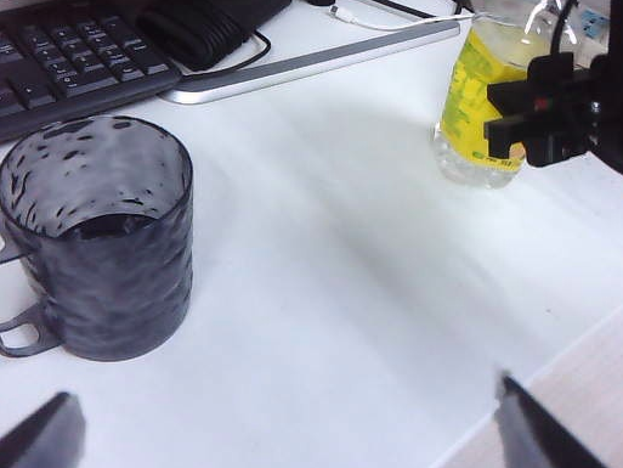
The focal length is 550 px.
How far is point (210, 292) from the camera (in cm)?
31.2
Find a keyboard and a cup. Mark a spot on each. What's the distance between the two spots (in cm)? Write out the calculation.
Keyboard: pixel (27, 57), depth ≈ 39.1 cm
Cup: pixel (100, 241), depth ≈ 21.0 cm
Gap across the image ≈ 17.0 cm
Depth gap = 39.1 − 21.0 = 18.1 cm
Total distance = √(gap across the image² + depth gap²) = √(17.0² + 18.1²) = 24.8 cm
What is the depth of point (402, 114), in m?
0.461
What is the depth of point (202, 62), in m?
0.439
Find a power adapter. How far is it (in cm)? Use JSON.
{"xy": [213, 5], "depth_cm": 46.3}
